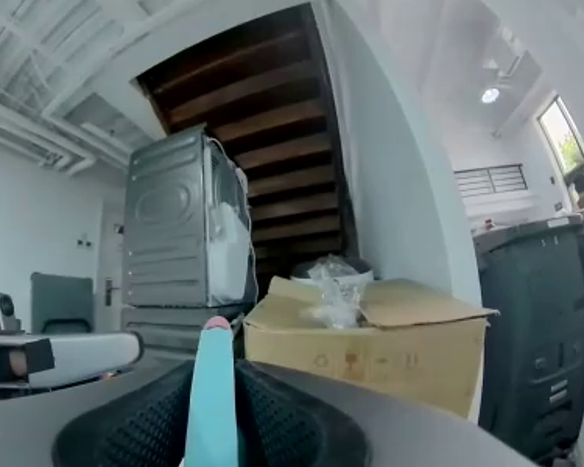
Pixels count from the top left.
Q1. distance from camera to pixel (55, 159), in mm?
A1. That's 1442 mm.

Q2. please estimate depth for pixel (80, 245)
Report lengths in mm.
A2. I'd estimate 1739 mm.

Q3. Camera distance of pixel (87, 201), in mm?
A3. Somewhere near 1893 mm.

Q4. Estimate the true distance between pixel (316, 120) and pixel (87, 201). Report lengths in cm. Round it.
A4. My estimate is 241 cm.

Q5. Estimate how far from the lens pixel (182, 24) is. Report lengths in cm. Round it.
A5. 98 cm from the camera.

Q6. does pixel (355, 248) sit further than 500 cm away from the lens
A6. no

